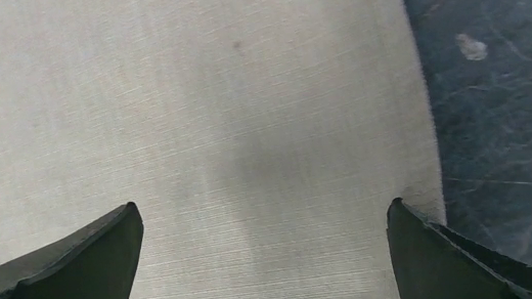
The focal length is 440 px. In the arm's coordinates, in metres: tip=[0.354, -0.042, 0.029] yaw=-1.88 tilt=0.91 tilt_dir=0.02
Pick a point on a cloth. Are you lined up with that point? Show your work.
Cloth: pixel (161, 61)
Spot straight below the gripper: (288, 204)
Offset right in the picture: about -0.059 m
Offset up in the picture: about 0.059 m
Picture right, in the arm's axes = (cos(yaw), sin(yaw)) = (cos(-1.88), sin(-1.88)) = (-0.304, -0.953)
Picture up, in the arm's axes = (-sin(yaw), cos(yaw)) = (0.953, -0.304)
Move = offset right * picture right + offset up * picture up = -0.059 * (-0.304, -0.953) + 0.059 * (0.953, -0.304) = (0.074, 0.038) m
Goal = tip + move = (0.354, -0.042) + (0.074, 0.038) = (0.428, -0.004) m
Distance to move = sqrt(0.074^2 + 0.038^2) = 0.083 m
Lined up (within 0.02 m)? 0.083 >= 0.02, so no
